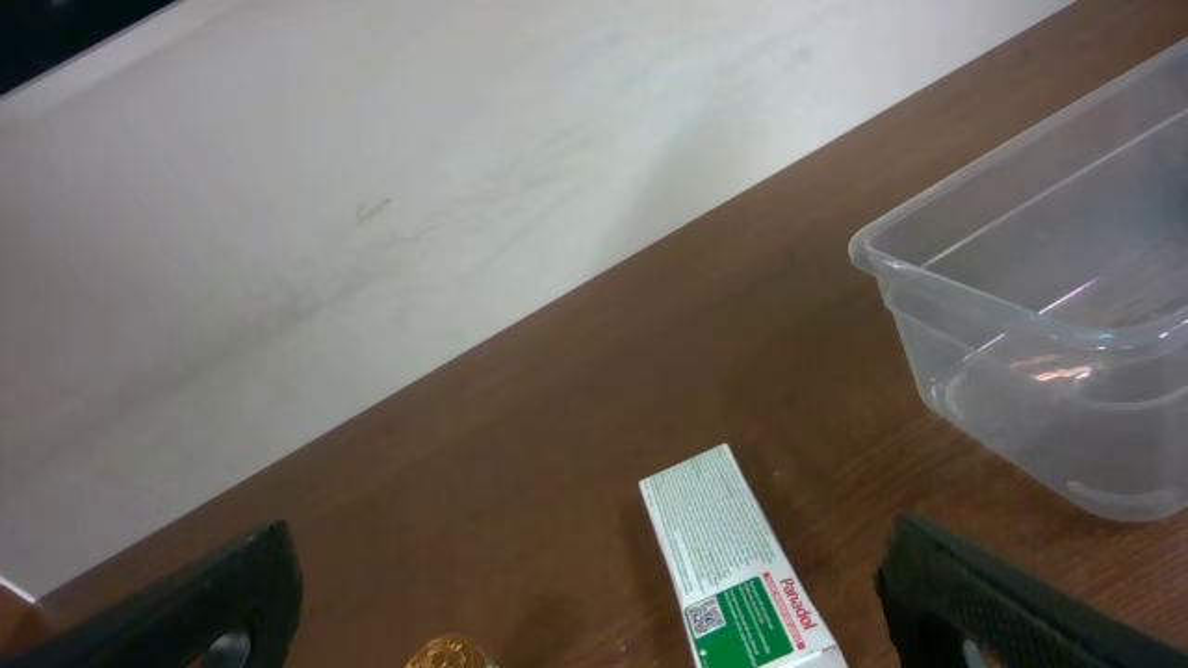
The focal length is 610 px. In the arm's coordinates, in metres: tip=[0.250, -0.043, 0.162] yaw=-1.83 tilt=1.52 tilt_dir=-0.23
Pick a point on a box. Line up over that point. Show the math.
Box: at (748, 611)
Where the gripper would land: below the image
Offset right in the image ≈ -0.003 m
Offset up in the image ≈ 0.084 m
Image right, in the arm's axes = (cos(yaw), sin(yaw)) = (cos(-1.83), sin(-1.83)) = (-0.256, -0.967)
Image up, in the arm's axes = (-sin(yaw), cos(yaw)) = (0.967, -0.256)
Move = offset right · image right + offset up · image up = -0.003 · (-0.256, -0.967) + 0.084 · (0.967, -0.256) = (0.082, -0.019) m
Goal = tip + move = (0.250, -0.043) + (0.082, -0.019) = (0.332, -0.062) m
Length of the move = √(0.082² + (-0.019)²) = 0.084 m
Lined up to begin with (within 0.02 m)? 0.084 ≥ 0.02, so no
